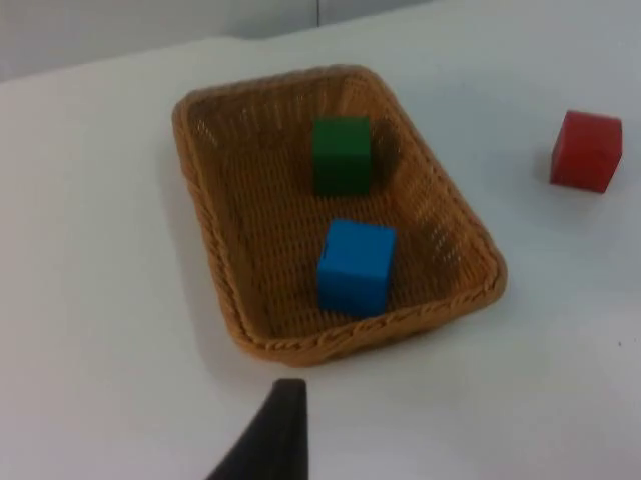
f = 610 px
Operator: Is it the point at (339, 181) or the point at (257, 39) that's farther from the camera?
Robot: The point at (257, 39), I'd say.
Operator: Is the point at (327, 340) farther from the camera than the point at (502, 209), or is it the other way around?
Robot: The point at (502, 209).
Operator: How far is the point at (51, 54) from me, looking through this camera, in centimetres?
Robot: The point at (51, 54) sits about 67.6 centimeters away.
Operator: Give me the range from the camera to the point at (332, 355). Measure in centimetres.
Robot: About 44.4 centimeters from the camera.
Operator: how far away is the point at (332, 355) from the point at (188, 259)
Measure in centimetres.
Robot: Roughly 15.2 centimeters.
